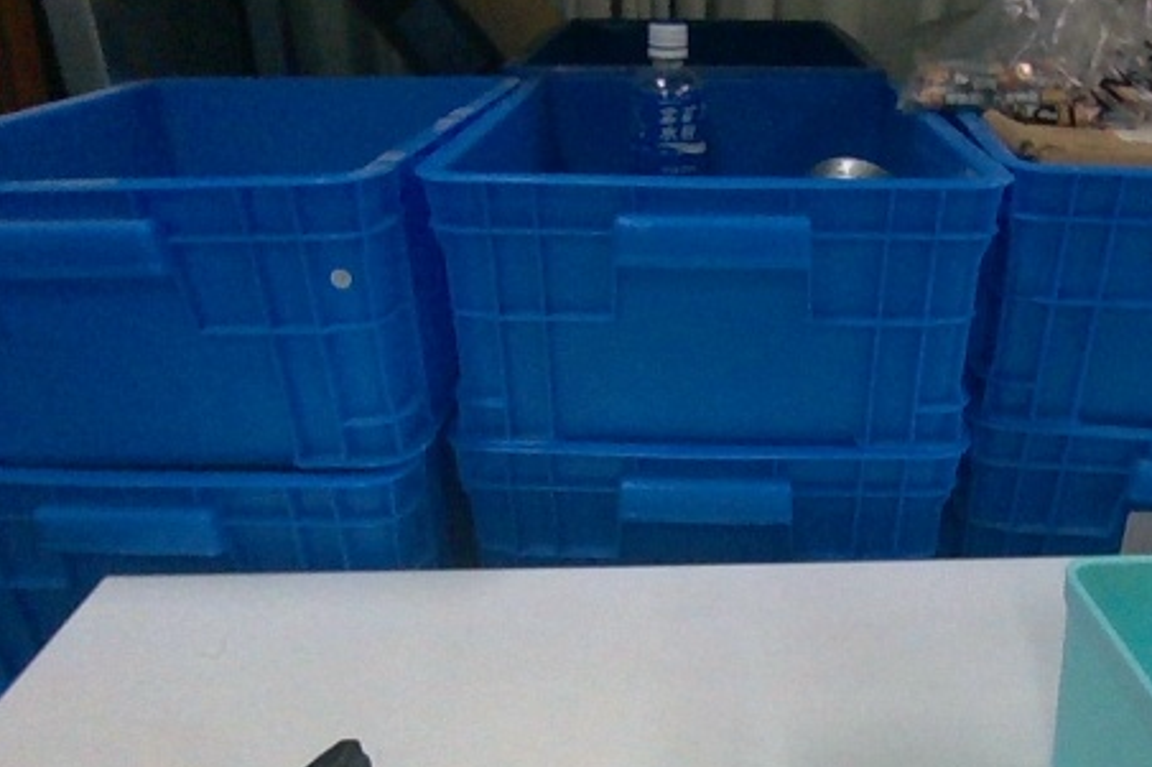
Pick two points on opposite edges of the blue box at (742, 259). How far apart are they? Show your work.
Physical size ≈ 28.9 cm
Edge pixels: (447, 259), (979, 259)
Size in the image = 979 - 447 = 532 px
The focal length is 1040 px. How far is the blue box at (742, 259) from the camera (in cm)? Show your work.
Depth = focal length * physical size / size in the image = 1040 * 28.9 / 532 = 56.5 cm
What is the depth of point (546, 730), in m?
0.478
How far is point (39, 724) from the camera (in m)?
0.479
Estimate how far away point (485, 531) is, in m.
0.649
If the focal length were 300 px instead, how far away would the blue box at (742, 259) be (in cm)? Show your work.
Depth = focal length * physical size / size in the image = 300 * 28.9 / 532 = 16.3 cm
